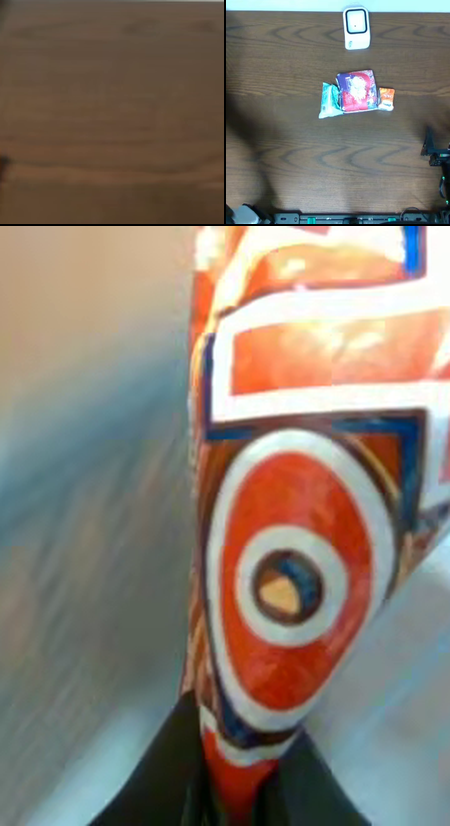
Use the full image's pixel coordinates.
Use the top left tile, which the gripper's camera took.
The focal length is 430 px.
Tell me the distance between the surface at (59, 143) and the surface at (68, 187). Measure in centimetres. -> 4.9 cm
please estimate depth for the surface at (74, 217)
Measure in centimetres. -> 29.8 cm
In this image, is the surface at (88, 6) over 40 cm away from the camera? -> yes
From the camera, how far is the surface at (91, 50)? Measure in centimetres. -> 47.7 cm
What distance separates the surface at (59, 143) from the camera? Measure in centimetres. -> 35.8 cm
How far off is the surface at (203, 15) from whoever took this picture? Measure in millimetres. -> 543 mm
